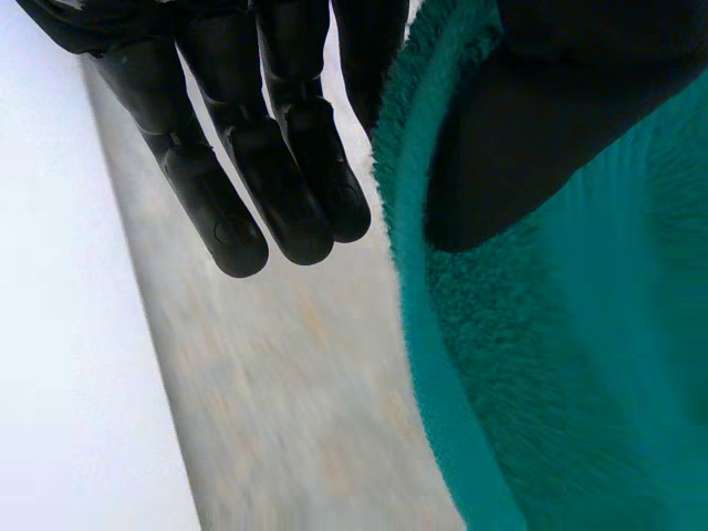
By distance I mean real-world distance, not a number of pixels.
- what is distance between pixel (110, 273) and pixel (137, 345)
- 11.4 centimeters.
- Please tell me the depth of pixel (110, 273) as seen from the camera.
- 61.4 centimeters.
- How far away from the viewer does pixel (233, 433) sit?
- 55.5 centimeters.
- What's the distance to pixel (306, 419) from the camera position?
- 54.5 centimeters.
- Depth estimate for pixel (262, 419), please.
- 55.4 centimeters.
